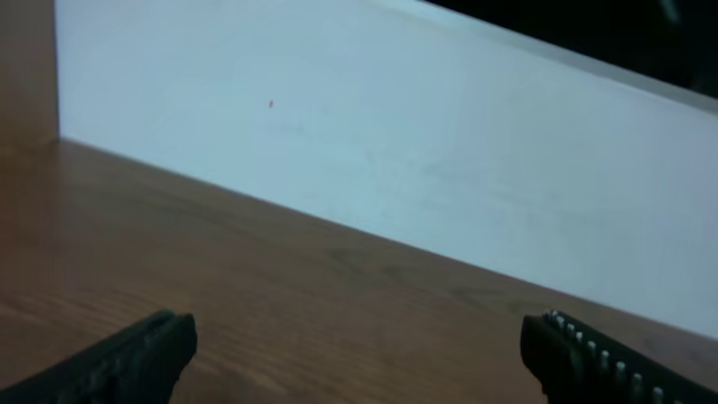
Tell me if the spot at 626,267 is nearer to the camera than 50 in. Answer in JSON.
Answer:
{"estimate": true}
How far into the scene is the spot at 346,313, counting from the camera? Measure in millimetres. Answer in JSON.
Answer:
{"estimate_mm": 444}
